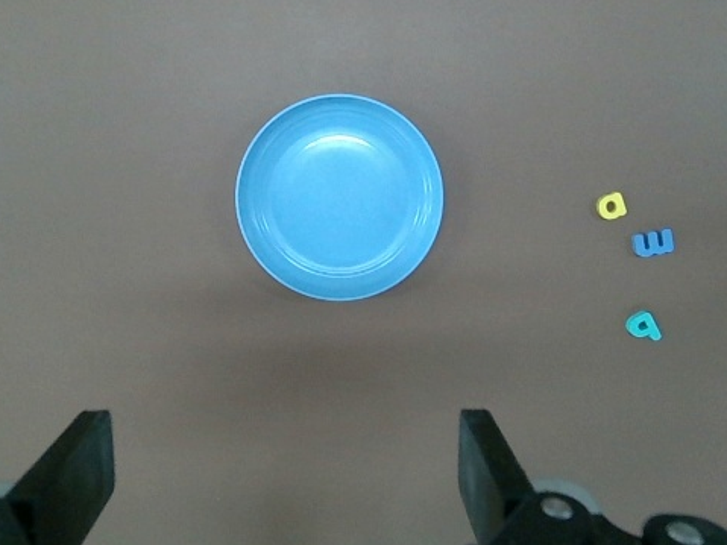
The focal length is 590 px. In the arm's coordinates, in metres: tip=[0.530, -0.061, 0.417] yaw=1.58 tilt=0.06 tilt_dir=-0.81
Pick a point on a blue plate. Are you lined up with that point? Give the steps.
Blue plate: pixel (339, 182)
Going straight down, the gripper lands at: (332, 210)
Error right in the image ≈ 0.006 m
Error up in the image ≈ 0.027 m
Image right, in the arm's axes = (cos(yaw), sin(yaw)) = (cos(1.58), sin(1.58)) = (-0.009, 1.000)
Image up, in the arm's axes = (-sin(yaw), cos(yaw)) = (-1.000, -0.009)
Move = error right * image right + error up * image up = 0.006 * (-0.009, 1.000) + 0.027 * (-1.000, -0.009) = (-0.027, 0.006) m
New position = tip + move = (0.530, -0.061) + (-0.027, 0.006) = (0.503, -0.055) m
Length of the move = sqrt((-0.027)^2 + 0.006^2) = 0.028 m
Lined up (within 0.02 m)? 0.028 >= 0.02, so no
